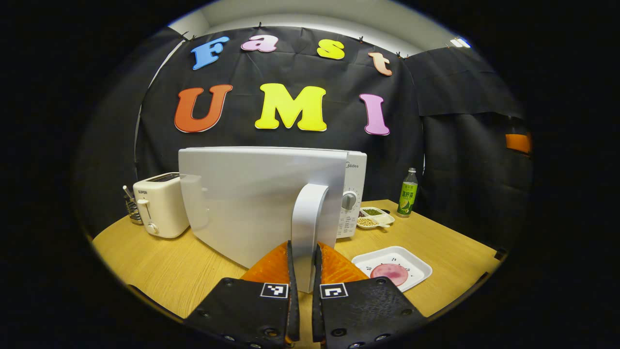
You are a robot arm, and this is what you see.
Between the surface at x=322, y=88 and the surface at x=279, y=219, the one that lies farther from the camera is the surface at x=322, y=88.
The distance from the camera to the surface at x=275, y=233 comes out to 146 millimetres.
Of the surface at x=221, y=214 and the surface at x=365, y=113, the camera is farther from the surface at x=365, y=113.
